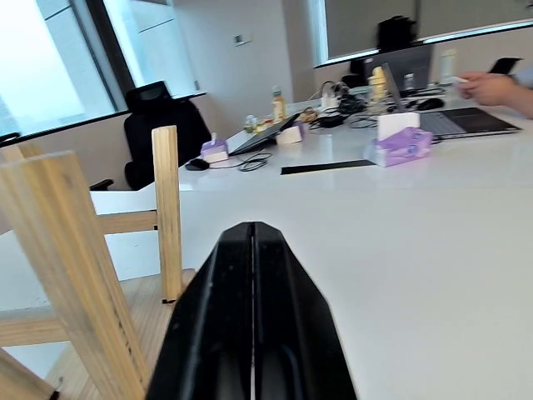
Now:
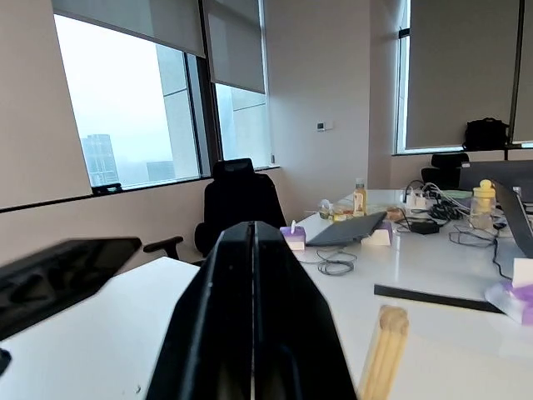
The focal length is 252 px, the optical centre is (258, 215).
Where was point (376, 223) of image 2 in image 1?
[287, 122]
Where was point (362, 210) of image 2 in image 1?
[282, 117]
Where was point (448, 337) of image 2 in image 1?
[329, 186]
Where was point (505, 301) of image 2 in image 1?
[374, 153]
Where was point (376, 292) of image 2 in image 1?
[282, 173]
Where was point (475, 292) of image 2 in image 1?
[356, 155]
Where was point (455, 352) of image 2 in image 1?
[332, 193]
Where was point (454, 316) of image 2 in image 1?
[337, 173]
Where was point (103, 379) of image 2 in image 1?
[40, 279]
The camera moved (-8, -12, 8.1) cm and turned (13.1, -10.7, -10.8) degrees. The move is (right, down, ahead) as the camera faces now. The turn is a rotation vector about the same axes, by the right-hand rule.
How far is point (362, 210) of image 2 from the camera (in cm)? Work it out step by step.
Match in image 1: (282, 117)
Lens distortion: small
Without the rotation = (282, 117) rotated by (-13.1, 10.7, 10.8) degrees = (341, 187)
Parallax in y = 187 - 210 = -23 px
Pixels from centre = 187 - 215 = -28 px
Depth = (focal length × move down - pixels from centre × move ahead) / parallax = (252 × (-12) - (-28) × 8.1) / (-23) = (-3024 - (-226.8)) / (-23) = -2797.2 / (-23) = 121.6 cm
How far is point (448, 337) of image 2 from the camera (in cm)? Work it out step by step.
Match in image 1: (329, 186)
Lens distortion: small
Without the rotation = (329, 186) rotated by (-13.1, 10.7, 10.8) degrees = (383, 263)
Parallax in y = 263 - 337 = -74 px
Pixels from centre = 263 - 215 = 48 px
Depth = (focal length × move down - pixels from centre × move ahead) / parallax = (252 × (-12) - 48 × 8.1) / (-74) = (-3024 - 388.8) / (-74) = -3412.8 / (-74) = 46.1 cm
